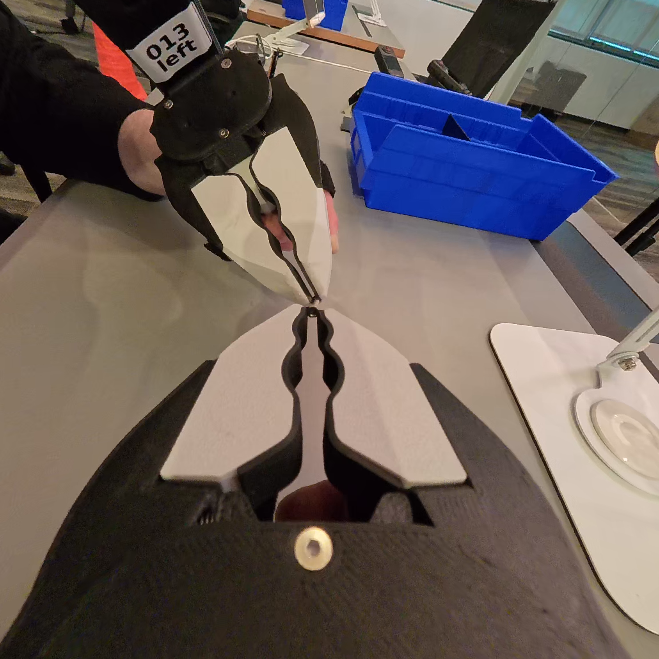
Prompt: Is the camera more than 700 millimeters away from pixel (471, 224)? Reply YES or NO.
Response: NO

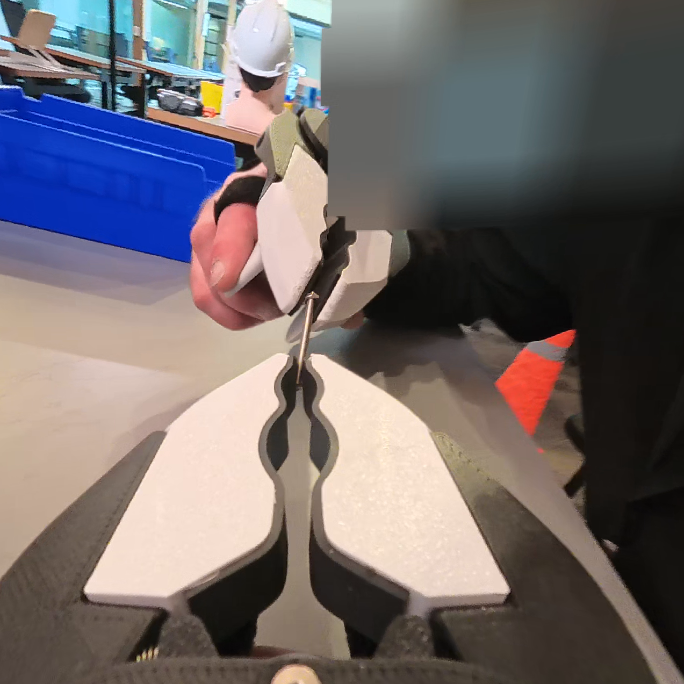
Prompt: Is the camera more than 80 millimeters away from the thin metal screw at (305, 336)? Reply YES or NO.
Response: YES

